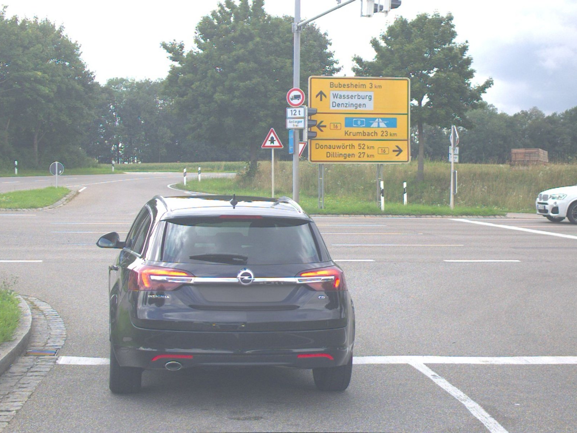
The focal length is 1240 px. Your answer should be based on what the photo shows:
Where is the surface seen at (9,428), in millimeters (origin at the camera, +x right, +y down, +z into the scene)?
(-1786, 1345, 7904)

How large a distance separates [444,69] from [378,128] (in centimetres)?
1661

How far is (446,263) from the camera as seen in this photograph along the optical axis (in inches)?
899

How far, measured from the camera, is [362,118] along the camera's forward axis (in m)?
40.4

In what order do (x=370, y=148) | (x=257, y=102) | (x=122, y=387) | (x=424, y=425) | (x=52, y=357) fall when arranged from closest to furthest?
(x=424, y=425) < (x=122, y=387) < (x=52, y=357) < (x=370, y=148) < (x=257, y=102)

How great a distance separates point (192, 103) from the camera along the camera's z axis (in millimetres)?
69821

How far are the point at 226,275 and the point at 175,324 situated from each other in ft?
1.55

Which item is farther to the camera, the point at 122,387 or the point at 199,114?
the point at 199,114

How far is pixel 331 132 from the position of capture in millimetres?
40286

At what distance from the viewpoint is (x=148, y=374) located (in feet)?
29.2

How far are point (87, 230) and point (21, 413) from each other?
21.1 m

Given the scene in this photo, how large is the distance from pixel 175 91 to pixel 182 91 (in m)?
0.44

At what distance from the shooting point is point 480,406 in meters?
8.85

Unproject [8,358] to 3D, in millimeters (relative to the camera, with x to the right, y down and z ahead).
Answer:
(-2309, 1161, 10204)

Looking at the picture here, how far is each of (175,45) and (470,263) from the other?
50.1m

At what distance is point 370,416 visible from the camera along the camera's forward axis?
8.68m

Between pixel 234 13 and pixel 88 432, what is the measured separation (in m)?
64.0

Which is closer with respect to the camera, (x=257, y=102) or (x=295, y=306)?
(x=295, y=306)

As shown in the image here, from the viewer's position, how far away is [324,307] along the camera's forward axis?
8538mm

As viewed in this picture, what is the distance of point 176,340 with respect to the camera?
831 cm

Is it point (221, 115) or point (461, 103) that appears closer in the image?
point (461, 103)

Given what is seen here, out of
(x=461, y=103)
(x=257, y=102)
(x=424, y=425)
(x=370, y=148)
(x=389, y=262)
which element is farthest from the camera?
(x=257, y=102)

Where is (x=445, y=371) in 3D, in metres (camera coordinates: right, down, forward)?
(1.33, 1.30, 10.46)
